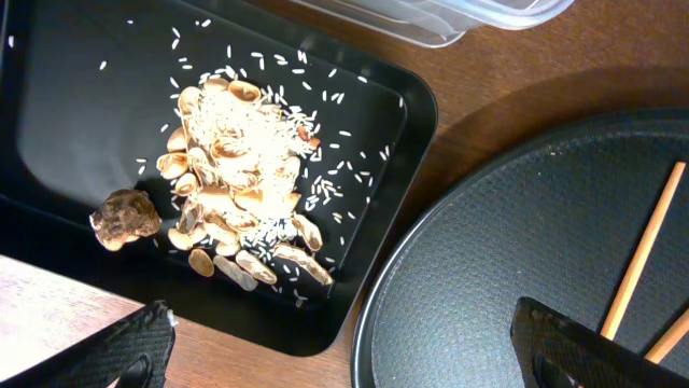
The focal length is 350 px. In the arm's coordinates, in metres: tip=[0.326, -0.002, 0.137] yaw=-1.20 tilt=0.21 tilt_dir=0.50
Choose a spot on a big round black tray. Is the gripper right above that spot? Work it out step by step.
Big round black tray: pixel (506, 248)
Spot straight below the gripper: (349, 190)
Error right in the picture ≈ 0.112 m
Error up in the picture ≈ -0.040 m
Picture right, in the arm's axes = (cos(yaw), sin(yaw)) = (cos(-1.20), sin(-1.20)) = (0.362, -0.932)
Picture up, in the arm's axes = (-sin(yaw), cos(yaw)) = (0.932, 0.362)
Move = error right × picture right + error up × picture up = 0.112 × (0.362, -0.932) + (-0.040) × (0.932, 0.362) = (0.003, -0.119) m
New position = tip + move = (0.326, -0.002) + (0.003, -0.119) = (0.329, -0.121) m
Distance to move = √(0.003² + (-0.119)²) = 0.119 m
Lined up (within 0.02 m)? 0.119 ≥ 0.02, so no
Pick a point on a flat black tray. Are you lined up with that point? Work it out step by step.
Flat black tray: pixel (65, 128)
Spot straight below the gripper: (349, 190)
Error right in the picture ≈ -0.191 m
Error up in the picture ≈ 0.040 m
Picture right, in the arm's axes = (cos(yaw), sin(yaw)) = (cos(-1.20), sin(-1.20)) = (0.362, -0.932)
Picture up, in the arm's axes = (-sin(yaw), cos(yaw)) = (0.932, 0.362)
Move = error right × picture right + error up × picture up = -0.191 × (0.362, -0.932) + 0.040 × (0.932, 0.362) = (-0.032, 0.192) m
New position = tip + move = (0.326, -0.002) + (-0.032, 0.192) = (0.294, 0.190) m
Distance to move = √((-0.032)² + 0.192²) = 0.195 m
Lined up (within 0.02 m)? 0.195 ≥ 0.02, so no
